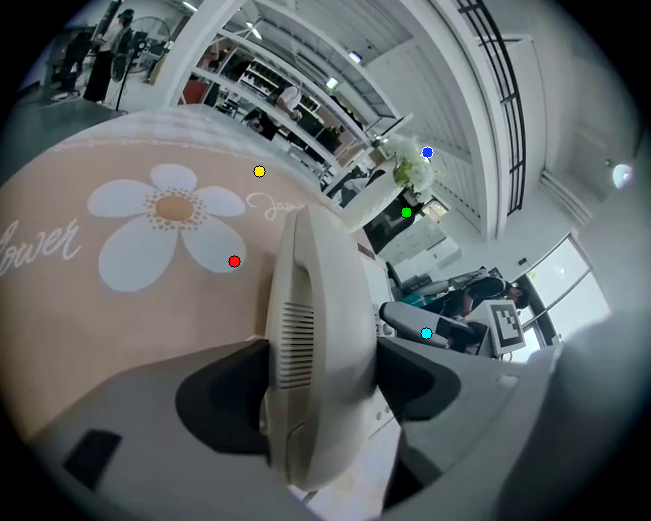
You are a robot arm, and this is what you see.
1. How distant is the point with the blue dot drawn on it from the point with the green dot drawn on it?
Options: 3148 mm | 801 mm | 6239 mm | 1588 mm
3148 mm
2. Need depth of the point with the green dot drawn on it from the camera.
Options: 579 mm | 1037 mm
1037 mm
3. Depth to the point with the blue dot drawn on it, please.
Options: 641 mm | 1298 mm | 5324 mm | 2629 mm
2629 mm
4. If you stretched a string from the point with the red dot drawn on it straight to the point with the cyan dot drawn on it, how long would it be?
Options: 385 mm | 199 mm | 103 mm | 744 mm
199 mm
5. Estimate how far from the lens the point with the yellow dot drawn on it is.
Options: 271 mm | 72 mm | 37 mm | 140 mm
271 mm
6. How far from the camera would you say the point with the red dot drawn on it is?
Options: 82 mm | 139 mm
139 mm
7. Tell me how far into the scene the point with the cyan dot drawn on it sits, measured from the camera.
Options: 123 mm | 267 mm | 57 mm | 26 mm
123 mm
